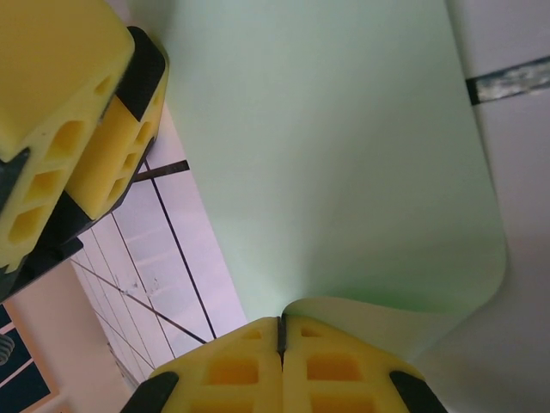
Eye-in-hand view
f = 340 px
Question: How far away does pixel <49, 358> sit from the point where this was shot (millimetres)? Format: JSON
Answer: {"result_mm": 591}

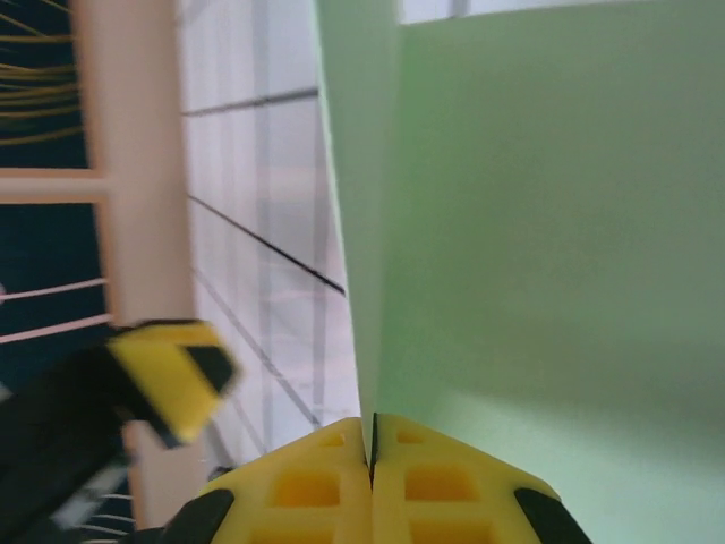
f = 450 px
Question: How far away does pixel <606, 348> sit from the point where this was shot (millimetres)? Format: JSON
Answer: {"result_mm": 113}

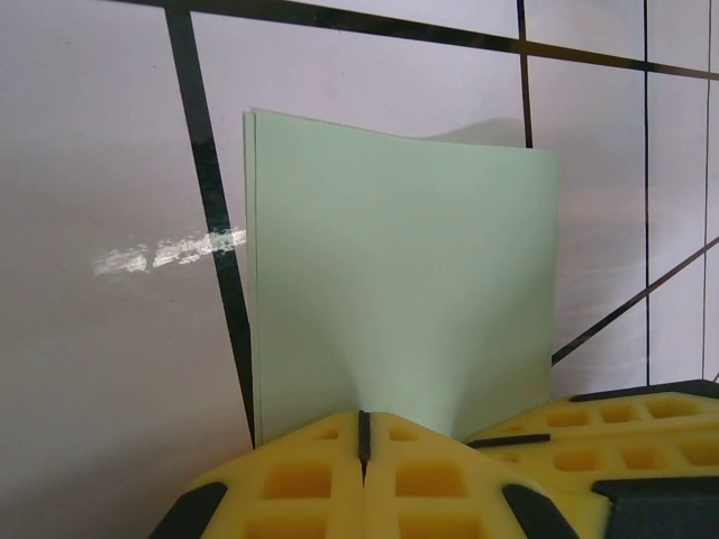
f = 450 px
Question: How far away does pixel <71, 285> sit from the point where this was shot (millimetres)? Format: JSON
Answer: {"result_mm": 61}

